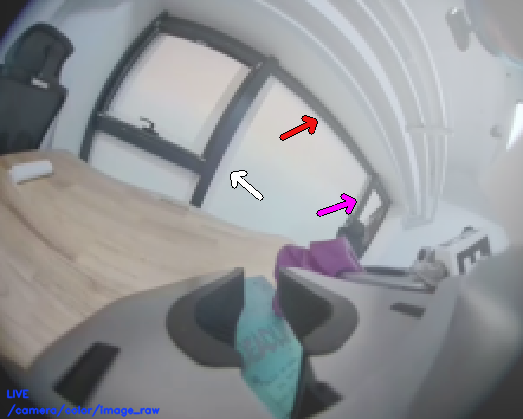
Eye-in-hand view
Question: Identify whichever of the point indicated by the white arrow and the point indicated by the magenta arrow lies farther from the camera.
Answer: The point indicated by the magenta arrow is deeper.

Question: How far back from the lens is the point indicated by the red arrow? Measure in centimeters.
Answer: About 94.7 cm.

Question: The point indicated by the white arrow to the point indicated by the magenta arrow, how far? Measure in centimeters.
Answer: About 144.2 cm, straight-line.

